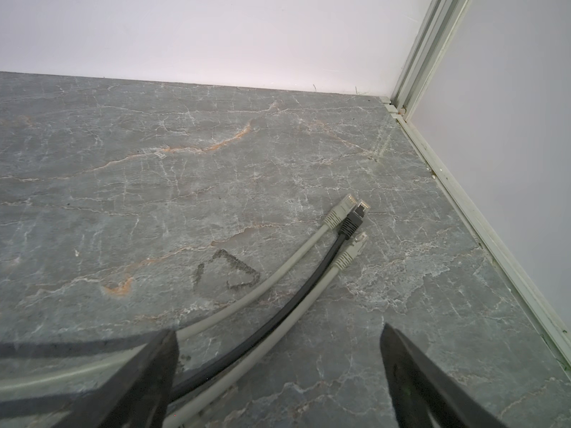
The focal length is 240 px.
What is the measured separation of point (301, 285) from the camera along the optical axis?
18.6 centimetres

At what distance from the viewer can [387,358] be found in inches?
3.53

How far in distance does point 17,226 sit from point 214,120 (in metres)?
0.210

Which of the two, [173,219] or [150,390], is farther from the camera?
[173,219]

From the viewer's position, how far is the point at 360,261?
20.5 centimetres

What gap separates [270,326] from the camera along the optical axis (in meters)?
0.166

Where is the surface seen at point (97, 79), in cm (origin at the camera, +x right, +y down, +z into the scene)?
(-27.2, -18.2, 33.4)

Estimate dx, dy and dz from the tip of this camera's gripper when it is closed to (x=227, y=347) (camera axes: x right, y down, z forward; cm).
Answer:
(-3.4, 3.3, 6.0)

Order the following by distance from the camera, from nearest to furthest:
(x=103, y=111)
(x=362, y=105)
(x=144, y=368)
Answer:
(x=144, y=368) → (x=103, y=111) → (x=362, y=105)

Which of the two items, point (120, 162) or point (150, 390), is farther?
point (120, 162)

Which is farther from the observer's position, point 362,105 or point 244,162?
point 362,105

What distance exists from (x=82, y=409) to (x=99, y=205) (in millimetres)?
193

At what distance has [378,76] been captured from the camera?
1.363 ft

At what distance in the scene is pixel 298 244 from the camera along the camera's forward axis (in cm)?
20.8

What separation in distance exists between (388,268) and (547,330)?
12.1 cm

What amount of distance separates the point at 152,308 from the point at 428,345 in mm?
191

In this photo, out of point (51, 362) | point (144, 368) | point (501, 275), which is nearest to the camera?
point (144, 368)

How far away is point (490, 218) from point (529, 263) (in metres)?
0.056

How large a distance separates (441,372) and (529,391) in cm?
15.9

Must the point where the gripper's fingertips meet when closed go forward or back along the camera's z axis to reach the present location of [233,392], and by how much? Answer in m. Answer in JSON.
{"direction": "forward", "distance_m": 0.047}

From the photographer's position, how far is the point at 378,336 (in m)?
0.171

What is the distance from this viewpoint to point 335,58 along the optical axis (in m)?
0.386

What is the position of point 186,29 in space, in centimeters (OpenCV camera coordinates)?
(-14.2, -24.8, 33.4)

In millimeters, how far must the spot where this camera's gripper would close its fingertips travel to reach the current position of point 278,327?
75

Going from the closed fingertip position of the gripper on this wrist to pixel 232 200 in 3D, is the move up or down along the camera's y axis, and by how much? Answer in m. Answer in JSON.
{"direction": "up", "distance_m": 0.060}

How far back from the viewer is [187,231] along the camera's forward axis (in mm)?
203

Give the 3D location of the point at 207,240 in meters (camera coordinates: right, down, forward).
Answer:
(-0.065, 0.021, 0.199)
